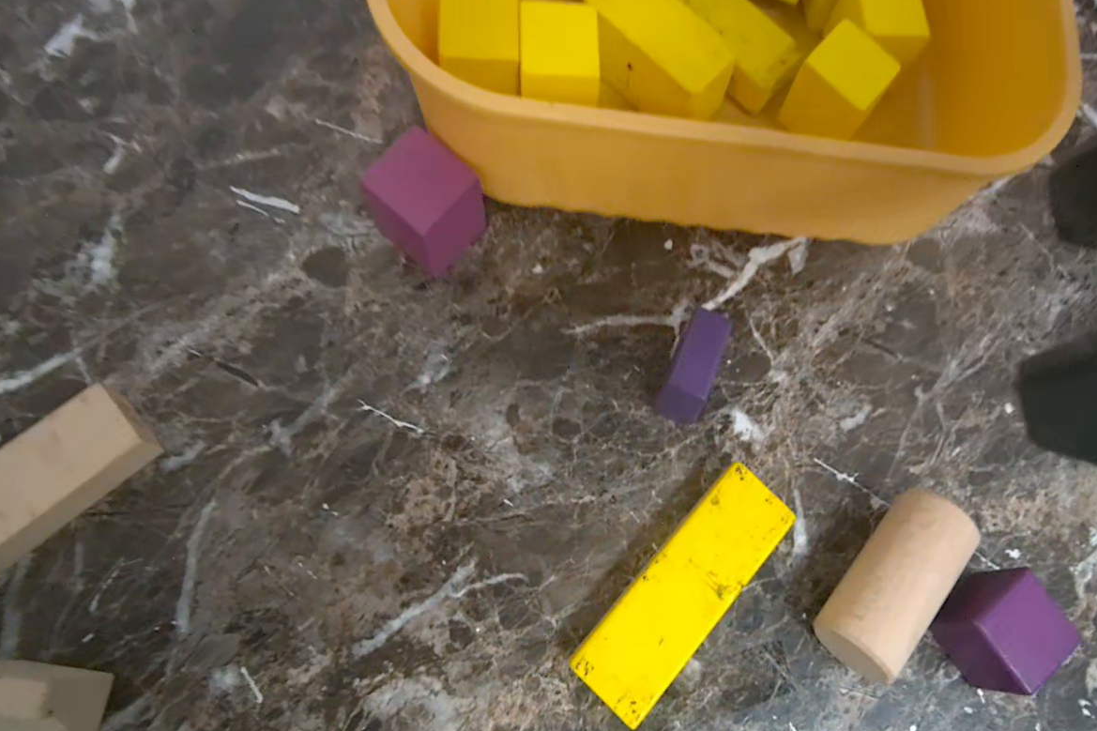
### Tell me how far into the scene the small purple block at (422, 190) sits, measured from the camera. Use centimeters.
21.9

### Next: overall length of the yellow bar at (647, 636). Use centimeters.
8.8

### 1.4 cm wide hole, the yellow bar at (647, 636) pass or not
no

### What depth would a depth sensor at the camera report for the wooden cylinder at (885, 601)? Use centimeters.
20.9

